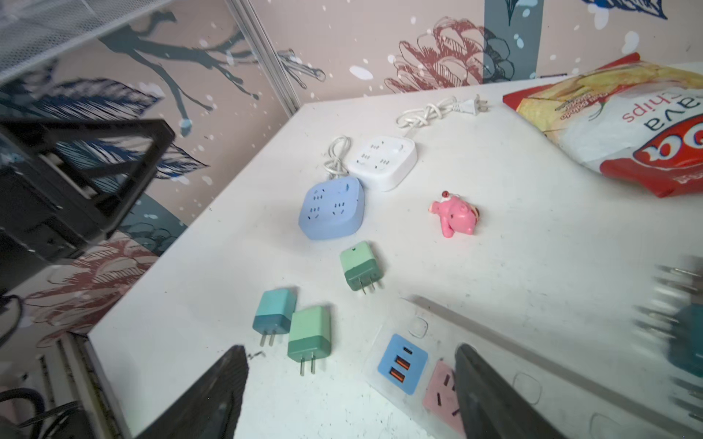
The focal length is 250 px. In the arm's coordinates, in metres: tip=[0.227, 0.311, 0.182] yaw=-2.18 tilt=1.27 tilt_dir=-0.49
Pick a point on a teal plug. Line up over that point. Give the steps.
Teal plug: at (276, 305)
Spot straight below the gripper: (416, 415)
Offset right in the picture ≈ -0.149 m
Offset up in the picture ≈ 0.109 m
Picture right, in the arm's axes = (cos(yaw), sin(yaw)) = (cos(-2.18), sin(-2.18)) = (-0.572, -0.820)
Picture up, in the arm's axes = (-sin(yaw), cos(yaw)) = (0.820, -0.572)
Move = offset right × picture right + offset up × picture up = -0.149 × (-0.572, -0.820) + 0.109 × (0.820, -0.572) = (0.175, 0.060) m
Goal = tip + move = (0.227, 0.311) + (0.175, 0.060) = (0.402, 0.371) m
Distance to move = √(0.175² + 0.060²) = 0.185 m
Lined up before the move (within 0.02 m)? 0.185 ≥ 0.02, so no
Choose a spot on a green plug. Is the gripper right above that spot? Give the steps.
Green plug: at (360, 266)
Spot straight below the gripper: (416, 415)
Offset right in the picture ≈ -0.040 m
Offset up in the picture ≈ 0.136 m
Picture right, in the arm's axes = (cos(yaw), sin(yaw)) = (cos(-2.18), sin(-2.18)) = (-0.572, -0.820)
Picture up, in the arm's axes = (-sin(yaw), cos(yaw)) = (0.820, -0.572)
Move = offset right × picture right + offset up × picture up = -0.040 × (-0.572, -0.820) + 0.136 × (0.820, -0.572) = (0.134, -0.045) m
Goal = tip + move = (0.227, 0.311) + (0.134, -0.045) = (0.361, 0.266) m
Distance to move = √(0.134² + (-0.045)²) = 0.141 m
Lined up (within 0.02 m)? 0.141 ≥ 0.02, so no
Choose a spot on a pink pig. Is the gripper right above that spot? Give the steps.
Pink pig: at (457, 214)
Spot straight below the gripper: (416, 415)
Offset right in the picture ≈ 0.082 m
Offset up in the picture ≈ 0.169 m
Picture right, in the arm's axes = (cos(yaw), sin(yaw)) = (cos(-2.18), sin(-2.18)) = (-0.572, -0.820)
Picture up, in the arm's axes = (-sin(yaw), cos(yaw)) = (0.820, -0.572)
Move = offset right × picture right + offset up × picture up = 0.082 × (-0.572, -0.820) + 0.169 × (0.820, -0.572) = (0.092, -0.164) m
Goal = tip + move = (0.227, 0.311) + (0.092, -0.164) = (0.319, 0.147) m
Distance to move = √(0.092² + (-0.164)²) = 0.188 m
Lined up (within 0.02 m)? 0.188 ≥ 0.02, so no
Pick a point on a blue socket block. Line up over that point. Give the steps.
Blue socket block: at (330, 217)
Spot straight below the gripper: (416, 415)
Offset right in the picture ≈ -0.080 m
Offset up in the picture ≈ 0.221 m
Picture right, in the arm's axes = (cos(yaw), sin(yaw)) = (cos(-2.18), sin(-2.18)) = (-0.572, -0.820)
Picture up, in the arm's axes = (-sin(yaw), cos(yaw)) = (0.820, -0.572)
Move = offset right × picture right + offset up × picture up = -0.080 × (-0.572, -0.820) + 0.221 × (0.820, -0.572) = (0.227, -0.061) m
Goal = tip + move = (0.227, 0.311) + (0.227, -0.061) = (0.454, 0.250) m
Distance to move = √(0.227² + (-0.061)²) = 0.235 m
Lined up before the move (within 0.02 m)? 0.235 ≥ 0.02, so no
